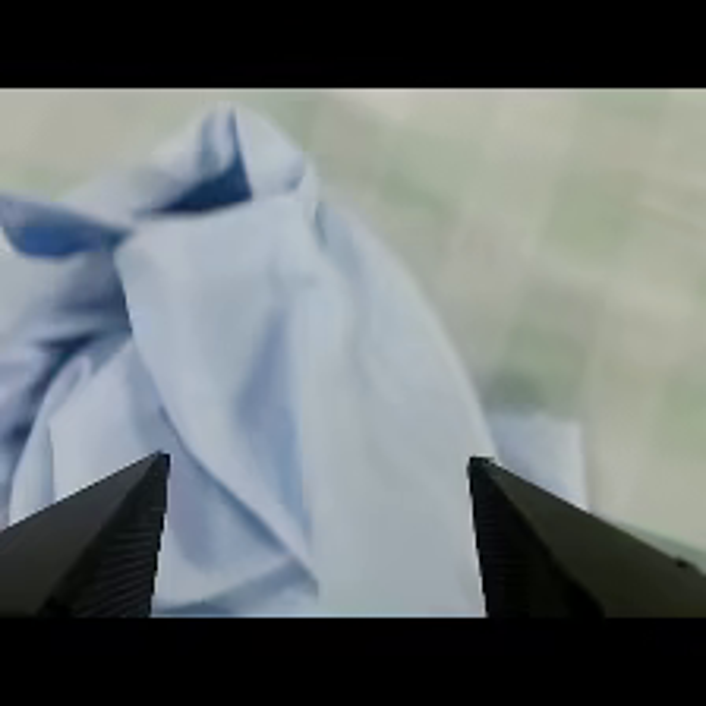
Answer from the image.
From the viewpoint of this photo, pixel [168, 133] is 13 inches away.
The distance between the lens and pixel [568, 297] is 14 inches.
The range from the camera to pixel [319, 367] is 13 inches.
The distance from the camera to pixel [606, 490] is 14 inches.
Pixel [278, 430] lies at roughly 13 inches from the camera.
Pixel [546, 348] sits 14 inches from the camera.
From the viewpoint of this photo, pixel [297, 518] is 12 inches away.
